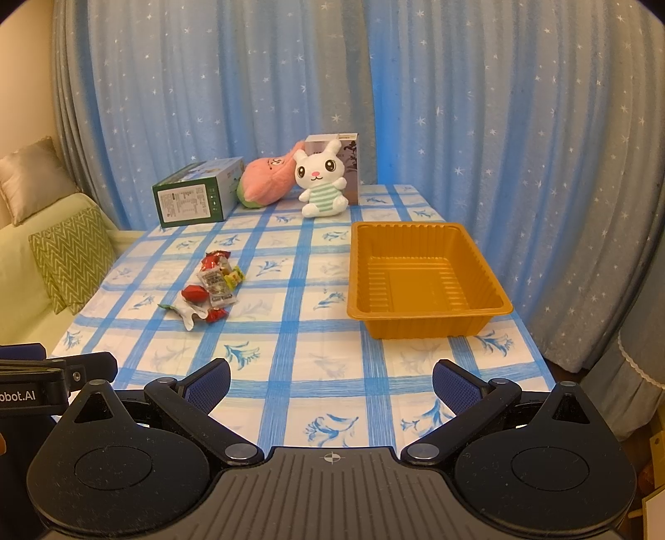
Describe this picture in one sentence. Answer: A robot gripper faces a table with a checked cloth that holds an empty tray, some wrapped snacks, soft toys and boxes.
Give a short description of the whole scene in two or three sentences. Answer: A table covered with a blue and white checked, floral cloth stands in front of starry blue curtains. On it are an empty orange-yellow tray, a small pile of wrapped snacks, a white rabbit plush, a pink plush and boxes. A pale sofa with cushions is on the left, and a black gripper is in the foreground.
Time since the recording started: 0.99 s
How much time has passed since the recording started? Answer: 0.99 s have passed since the recording started.
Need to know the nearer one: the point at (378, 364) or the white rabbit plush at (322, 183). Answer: point at (378, 364)
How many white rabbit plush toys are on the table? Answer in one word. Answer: One
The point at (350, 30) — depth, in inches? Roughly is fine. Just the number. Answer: 27
